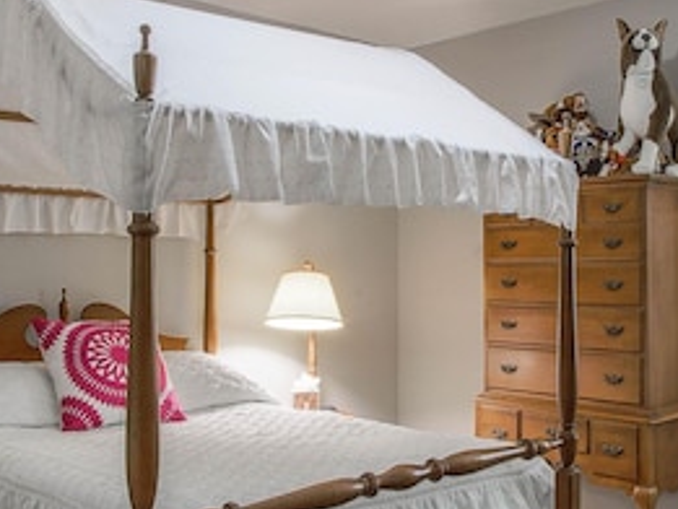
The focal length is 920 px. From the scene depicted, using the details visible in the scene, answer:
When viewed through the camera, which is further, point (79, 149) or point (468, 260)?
point (468, 260)

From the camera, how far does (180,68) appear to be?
201 centimetres

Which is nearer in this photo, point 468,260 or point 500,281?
point 500,281

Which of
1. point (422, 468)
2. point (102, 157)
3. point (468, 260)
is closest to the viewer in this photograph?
point (102, 157)

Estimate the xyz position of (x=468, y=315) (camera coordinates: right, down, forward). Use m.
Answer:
(0.72, 0.33, 4.99)

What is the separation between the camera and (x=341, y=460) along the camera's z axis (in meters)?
2.66

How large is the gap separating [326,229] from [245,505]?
117 inches

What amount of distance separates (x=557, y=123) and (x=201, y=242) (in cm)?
177

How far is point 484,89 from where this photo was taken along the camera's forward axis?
193 inches

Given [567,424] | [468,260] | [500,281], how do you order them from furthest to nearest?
[468,260], [500,281], [567,424]

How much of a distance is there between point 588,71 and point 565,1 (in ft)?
1.16

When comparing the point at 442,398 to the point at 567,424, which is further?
the point at 442,398

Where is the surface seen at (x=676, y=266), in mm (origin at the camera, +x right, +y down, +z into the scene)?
(1462, 50, 3862)

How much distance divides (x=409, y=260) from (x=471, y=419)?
0.99m

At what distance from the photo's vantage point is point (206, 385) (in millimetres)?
3738

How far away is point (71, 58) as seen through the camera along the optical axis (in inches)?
77.6

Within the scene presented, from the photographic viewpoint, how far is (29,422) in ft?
10.8

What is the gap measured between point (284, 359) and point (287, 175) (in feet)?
9.13

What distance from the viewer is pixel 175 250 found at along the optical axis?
433 centimetres

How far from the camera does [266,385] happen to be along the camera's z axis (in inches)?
183

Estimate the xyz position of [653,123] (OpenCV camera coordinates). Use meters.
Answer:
(1.35, -0.56, 3.84)

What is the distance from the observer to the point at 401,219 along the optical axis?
5407 mm

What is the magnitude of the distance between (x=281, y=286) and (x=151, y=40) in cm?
247
